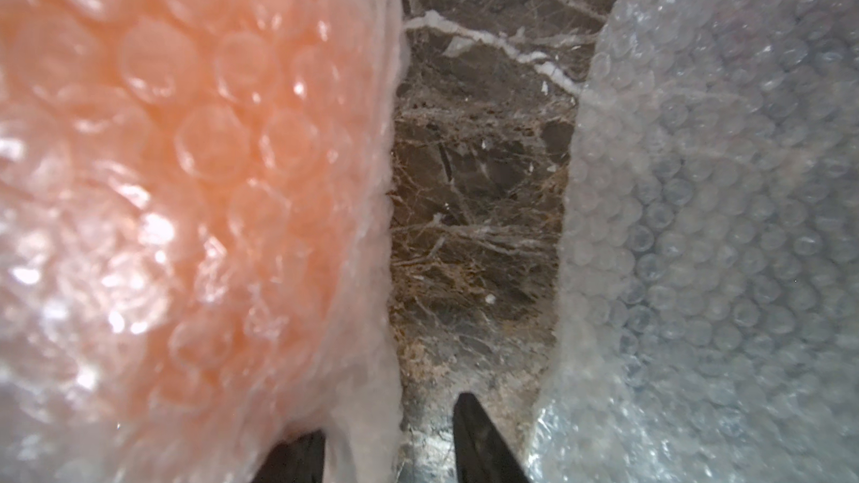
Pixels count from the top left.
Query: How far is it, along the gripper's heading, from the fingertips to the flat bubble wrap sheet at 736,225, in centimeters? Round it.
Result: Around 6 centimeters
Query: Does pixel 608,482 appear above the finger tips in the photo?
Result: No
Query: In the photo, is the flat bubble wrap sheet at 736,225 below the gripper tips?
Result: No
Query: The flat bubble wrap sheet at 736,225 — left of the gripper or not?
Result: No
